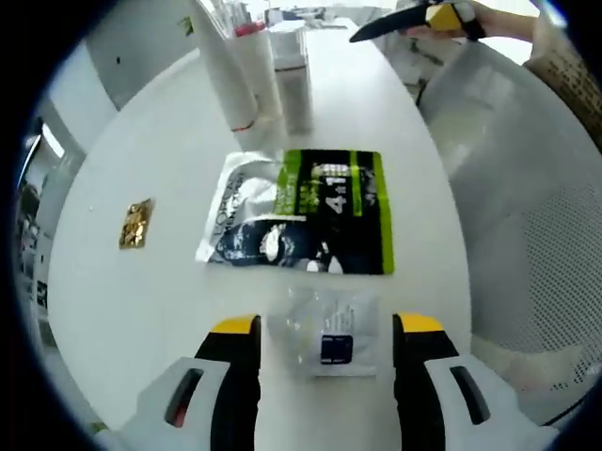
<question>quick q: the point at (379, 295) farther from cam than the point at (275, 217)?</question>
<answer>no</answer>
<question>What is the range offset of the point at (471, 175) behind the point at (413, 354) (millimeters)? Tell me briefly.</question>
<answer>The point at (471, 175) is 87 mm farther back.</answer>
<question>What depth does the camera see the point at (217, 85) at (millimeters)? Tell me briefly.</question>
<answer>The point at (217, 85) sits about 113 mm away.</answer>
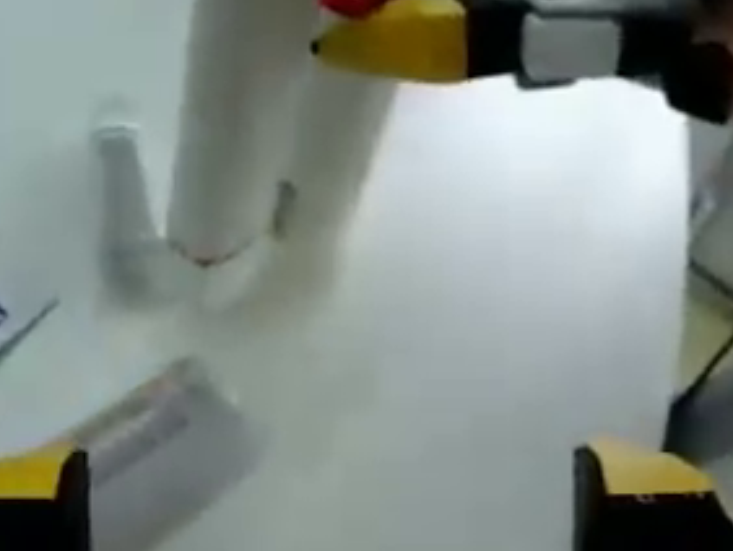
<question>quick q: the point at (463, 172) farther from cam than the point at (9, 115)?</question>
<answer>yes</answer>
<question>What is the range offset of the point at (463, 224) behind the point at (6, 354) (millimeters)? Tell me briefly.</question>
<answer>The point at (463, 224) is 149 mm farther back.</answer>
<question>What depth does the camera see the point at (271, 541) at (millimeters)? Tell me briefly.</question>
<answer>The point at (271, 541) sits about 161 mm away.</answer>
